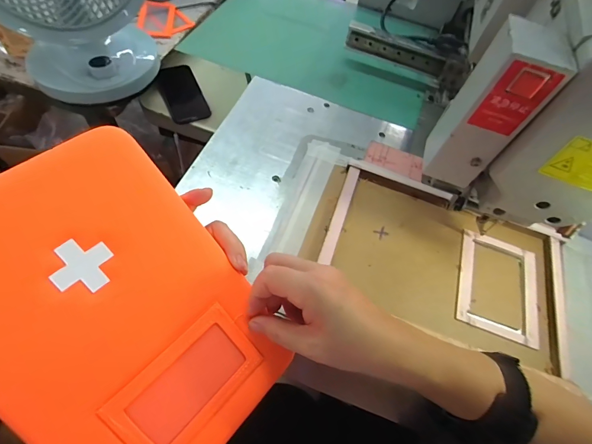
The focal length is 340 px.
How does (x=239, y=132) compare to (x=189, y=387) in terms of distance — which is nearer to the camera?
(x=189, y=387)

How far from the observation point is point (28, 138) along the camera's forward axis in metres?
0.871

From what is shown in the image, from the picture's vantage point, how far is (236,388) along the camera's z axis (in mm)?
273

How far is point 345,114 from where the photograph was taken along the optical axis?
527mm

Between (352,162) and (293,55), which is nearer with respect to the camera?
(352,162)

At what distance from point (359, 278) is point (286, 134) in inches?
9.11

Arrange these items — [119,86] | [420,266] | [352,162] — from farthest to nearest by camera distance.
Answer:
[119,86], [352,162], [420,266]

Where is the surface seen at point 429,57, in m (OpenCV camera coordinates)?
(0.217, -0.267, 0.545)

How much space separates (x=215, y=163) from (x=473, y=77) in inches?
12.09

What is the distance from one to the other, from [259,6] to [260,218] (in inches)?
20.54

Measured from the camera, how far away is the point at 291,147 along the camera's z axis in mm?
472

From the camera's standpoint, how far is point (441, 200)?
17.14 inches

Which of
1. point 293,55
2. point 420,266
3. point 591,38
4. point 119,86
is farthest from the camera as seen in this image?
point 293,55

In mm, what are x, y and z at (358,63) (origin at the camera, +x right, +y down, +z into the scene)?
(106, -271, 573)

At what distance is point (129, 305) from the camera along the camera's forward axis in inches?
9.68

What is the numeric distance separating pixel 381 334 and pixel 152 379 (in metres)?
0.171

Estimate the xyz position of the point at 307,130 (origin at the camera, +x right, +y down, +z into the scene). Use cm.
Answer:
(1.7, -13.5, 49.3)

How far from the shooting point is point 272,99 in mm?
520

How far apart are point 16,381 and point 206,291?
12.7 cm

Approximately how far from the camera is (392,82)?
0.566 meters

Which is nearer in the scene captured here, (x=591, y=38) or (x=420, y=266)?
(x=591, y=38)

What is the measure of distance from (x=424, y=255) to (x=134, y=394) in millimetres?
332

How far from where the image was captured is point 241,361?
0.276 metres
